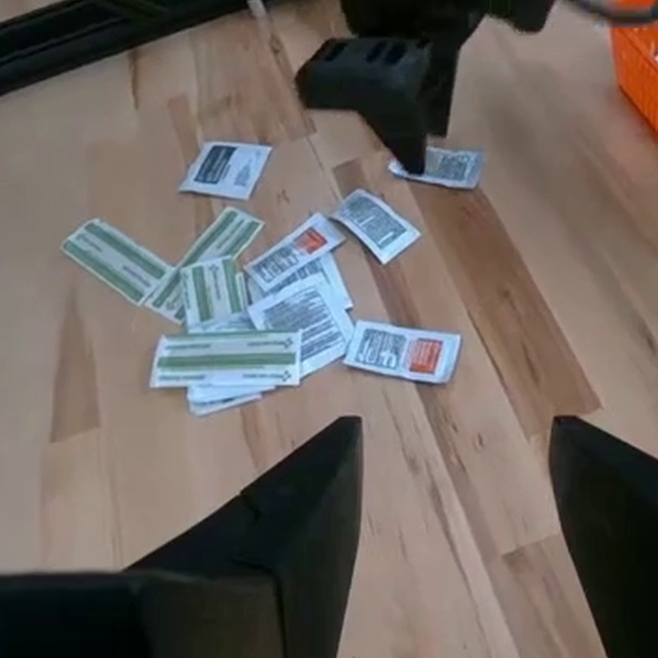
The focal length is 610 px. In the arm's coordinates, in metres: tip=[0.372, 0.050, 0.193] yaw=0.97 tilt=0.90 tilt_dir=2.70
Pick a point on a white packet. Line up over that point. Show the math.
White packet: pixel (399, 352)
Where the gripper would land: (516, 587)
Error right in the image ≈ -0.055 m
Error up in the image ≈ 0.127 m
Image right, in the arm's axes = (cos(yaw), sin(yaw)) = (cos(0.97), sin(0.97)) = (0.565, 0.825)
Image up, in the arm's axes = (-sin(yaw), cos(yaw)) = (-0.825, 0.565)
Move = error right × image right + error up × image up = -0.055 × (0.565, 0.825) + 0.127 × (-0.825, 0.565) = (-0.136, 0.026) m
Target = tip + move = (0.372, 0.050) + (-0.136, 0.026) = (0.236, 0.076) m
Distance to move = √((-0.136)² + 0.026²) = 0.138 m
Lined up before moving (within 0.02 m)? 0.138 ≥ 0.02, so no
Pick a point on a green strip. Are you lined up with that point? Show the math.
Green strip: pixel (73, 251)
Where the gripper would land: (516, 587)
Error right in the image ≈ -0.286 m
Error up in the image ≈ 0.224 m
Image right, in the arm's axes = (cos(yaw), sin(yaw)) = (cos(0.97), sin(0.97)) = (0.565, 0.825)
Image up, in the arm's axes = (-sin(yaw), cos(yaw)) = (-0.825, 0.565)
Move = error right × image right + error up × image up = -0.286 × (0.565, 0.825) + 0.224 × (-0.825, 0.565) = (-0.346, -0.109) m
Target = tip + move = (0.372, 0.050) + (-0.346, -0.109) = (0.026, -0.059) m
Distance to move = √((-0.346)² + (-0.109)²) = 0.363 m
Lined up (within 0.02 m)? 0.363 ≥ 0.02, so no
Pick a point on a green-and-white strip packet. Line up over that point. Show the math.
Green-and-white strip packet: pixel (128, 268)
Where the gripper would land: (516, 587)
Error right in the image ≈ -0.241 m
Error up in the image ≈ 0.205 m
Image right, in the arm's axes = (cos(yaw), sin(yaw)) = (cos(0.97), sin(0.97)) = (0.565, 0.825)
Image up, in the arm's axes = (-sin(yaw), cos(yaw)) = (-0.825, 0.565)
Move = error right × image right + error up × image up = -0.241 × (0.565, 0.825) + 0.205 × (-0.825, 0.565) = (-0.305, -0.083) m
Target = tip + move = (0.372, 0.050) + (-0.305, -0.083) = (0.067, -0.033) m
Distance to move = √((-0.305)² + (-0.083)²) = 0.316 m
Lined up before moving (within 0.02 m)? 0.316 ≥ 0.02, so no
